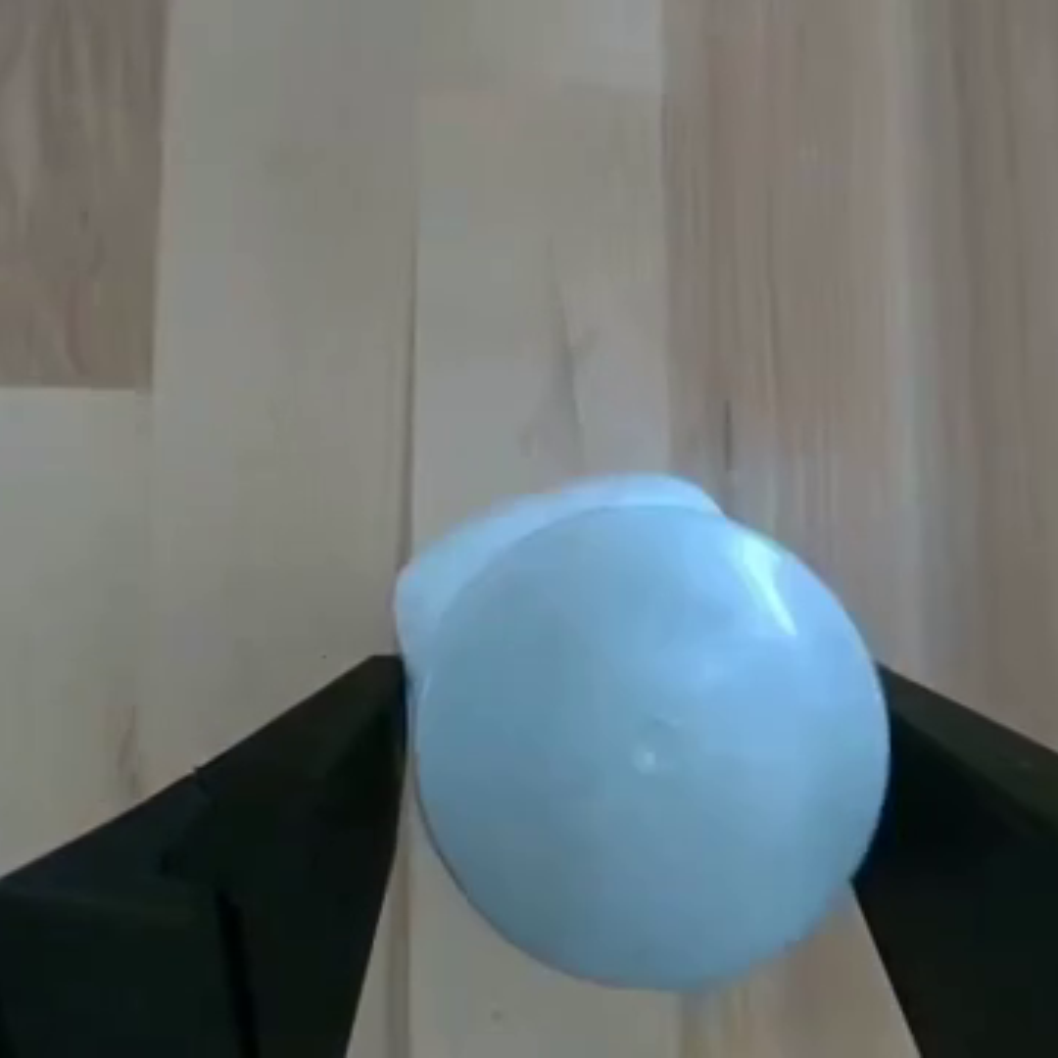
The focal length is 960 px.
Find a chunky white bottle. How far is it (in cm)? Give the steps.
Location: (648, 721)
Opposite edges: (414, 762), (884, 706)
Apparent size = √((884 − 414)² + (762 − 706)²) = 473 px
True size ≈ 3.9 cm
Distance from the camera = focal length × true size ÷ apparent size = 960 × 3.9 ÷ 473 = 7.9 cm
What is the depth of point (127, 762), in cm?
15.3
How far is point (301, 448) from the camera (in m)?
0.160
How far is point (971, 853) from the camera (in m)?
0.075
